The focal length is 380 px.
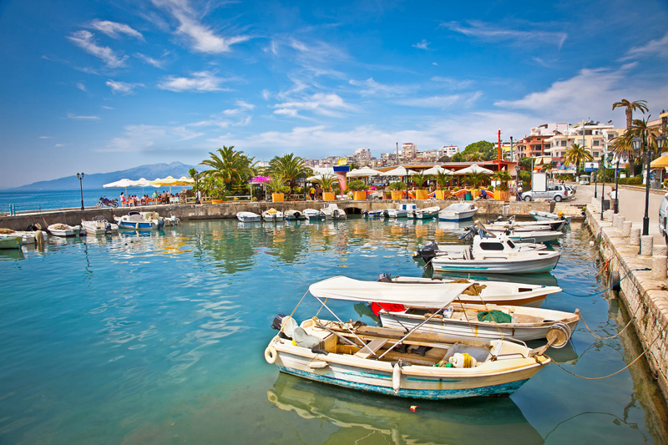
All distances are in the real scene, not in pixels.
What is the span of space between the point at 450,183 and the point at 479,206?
9.20 meters

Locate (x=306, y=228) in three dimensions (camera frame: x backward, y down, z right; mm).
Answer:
(-35188, 535, -2562)

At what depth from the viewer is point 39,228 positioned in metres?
30.9

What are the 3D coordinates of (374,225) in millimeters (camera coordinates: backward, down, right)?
(-35094, 305, 3699)

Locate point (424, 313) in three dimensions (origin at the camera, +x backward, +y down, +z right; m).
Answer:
(-10.47, 2.48, 2.47)

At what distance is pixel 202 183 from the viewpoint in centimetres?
4778

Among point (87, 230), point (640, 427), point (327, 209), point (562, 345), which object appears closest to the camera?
point (640, 427)

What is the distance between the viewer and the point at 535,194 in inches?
1545

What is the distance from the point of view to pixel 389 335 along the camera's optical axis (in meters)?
8.66

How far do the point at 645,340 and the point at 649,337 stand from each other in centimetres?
41

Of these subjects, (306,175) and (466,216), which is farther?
(306,175)

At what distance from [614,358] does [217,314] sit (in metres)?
11.0

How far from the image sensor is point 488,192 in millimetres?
40844

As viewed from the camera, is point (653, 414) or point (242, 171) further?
point (242, 171)

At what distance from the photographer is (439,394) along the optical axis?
7059mm

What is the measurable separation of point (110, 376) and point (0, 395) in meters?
2.08

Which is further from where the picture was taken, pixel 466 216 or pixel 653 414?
pixel 466 216

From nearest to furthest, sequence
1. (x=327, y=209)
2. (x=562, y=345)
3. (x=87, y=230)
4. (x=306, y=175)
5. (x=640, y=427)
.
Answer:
(x=640, y=427) < (x=562, y=345) < (x=87, y=230) < (x=327, y=209) < (x=306, y=175)

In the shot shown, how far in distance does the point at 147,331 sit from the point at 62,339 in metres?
2.29

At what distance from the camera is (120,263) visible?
21.3 m

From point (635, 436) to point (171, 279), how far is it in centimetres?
1663

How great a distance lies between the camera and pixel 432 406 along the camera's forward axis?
724 centimetres

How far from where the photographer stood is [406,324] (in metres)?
9.93
